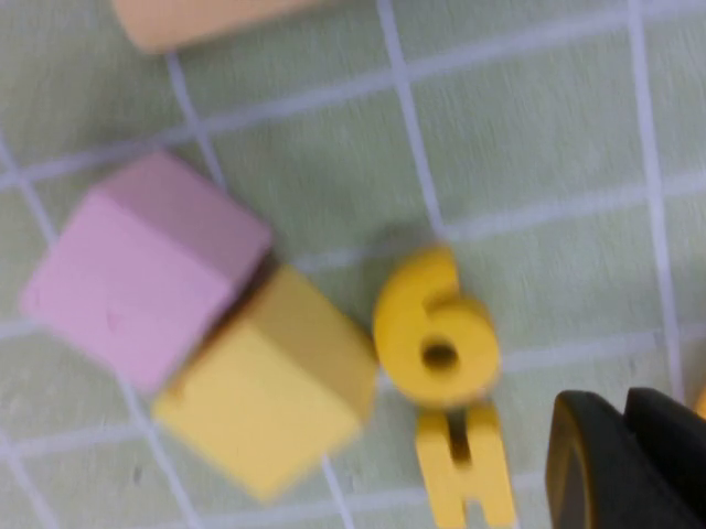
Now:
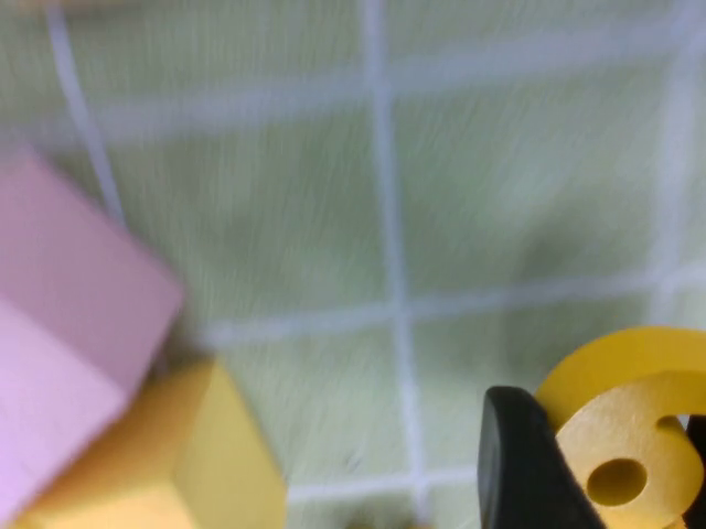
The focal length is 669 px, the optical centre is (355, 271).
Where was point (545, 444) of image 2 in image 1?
on the gripper
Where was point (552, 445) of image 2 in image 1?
on the gripper
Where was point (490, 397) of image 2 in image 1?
on the gripper
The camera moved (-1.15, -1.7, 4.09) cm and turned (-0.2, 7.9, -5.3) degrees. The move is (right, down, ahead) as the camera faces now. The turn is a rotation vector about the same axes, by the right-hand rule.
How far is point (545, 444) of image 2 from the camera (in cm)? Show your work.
Same point in image 1: it moves with the camera, so can't triangulate
Depth: about 9.2 cm
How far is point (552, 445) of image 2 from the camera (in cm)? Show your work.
Same point in image 1: it moves with the camera, so can't triangulate
Depth: about 9.2 cm
